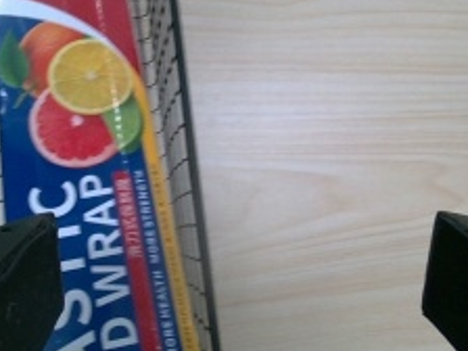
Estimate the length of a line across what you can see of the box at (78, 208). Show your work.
Physical size ≈ 5.0 cm
Edges: (5, 214), (169, 201)
Size in pixels = √((169 − 5)² + (214 − 201)²) = 165 px
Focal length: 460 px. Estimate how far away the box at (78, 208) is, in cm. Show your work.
Distance = focal length × physical size / size in pixels = 460 × 5.0 / 165 = 13.9 cm
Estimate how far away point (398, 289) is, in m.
0.271
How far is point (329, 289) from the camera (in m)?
0.263
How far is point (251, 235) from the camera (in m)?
0.255
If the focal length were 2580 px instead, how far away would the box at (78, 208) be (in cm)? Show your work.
Distance = focal length × physical size / size in pixels = 2580 × 5.0 / 165 = 78.2 cm
